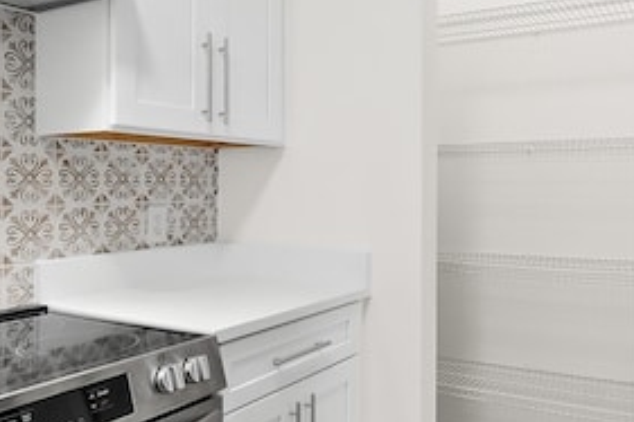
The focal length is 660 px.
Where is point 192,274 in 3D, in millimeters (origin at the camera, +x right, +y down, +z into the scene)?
(-438, 226, 2449)

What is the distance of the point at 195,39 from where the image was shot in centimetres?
198

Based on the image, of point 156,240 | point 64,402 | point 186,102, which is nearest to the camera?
point 64,402

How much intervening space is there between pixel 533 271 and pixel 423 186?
105cm

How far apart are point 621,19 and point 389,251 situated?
1397 millimetres

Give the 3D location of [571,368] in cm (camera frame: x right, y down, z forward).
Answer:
(110, 68, 279)

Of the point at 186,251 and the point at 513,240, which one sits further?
the point at 513,240

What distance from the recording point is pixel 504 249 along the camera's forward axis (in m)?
2.94

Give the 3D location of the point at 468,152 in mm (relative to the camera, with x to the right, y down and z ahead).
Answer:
(712, -274, 3031)

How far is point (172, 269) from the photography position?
2367 millimetres

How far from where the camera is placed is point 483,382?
300 cm

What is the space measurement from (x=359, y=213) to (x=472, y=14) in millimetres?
1185

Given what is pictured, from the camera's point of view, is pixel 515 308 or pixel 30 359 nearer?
pixel 30 359

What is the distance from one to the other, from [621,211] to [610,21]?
776mm

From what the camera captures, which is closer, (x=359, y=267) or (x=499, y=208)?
(x=359, y=267)

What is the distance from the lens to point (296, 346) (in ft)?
6.28

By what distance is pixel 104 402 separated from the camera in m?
1.35

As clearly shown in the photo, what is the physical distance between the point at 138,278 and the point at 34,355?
30.4 inches

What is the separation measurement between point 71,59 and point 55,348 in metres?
0.78

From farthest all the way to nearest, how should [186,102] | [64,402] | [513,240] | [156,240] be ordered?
[513,240] → [156,240] → [186,102] → [64,402]

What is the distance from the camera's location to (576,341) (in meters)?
2.78

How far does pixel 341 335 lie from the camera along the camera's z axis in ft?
7.01

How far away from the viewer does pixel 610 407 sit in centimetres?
268
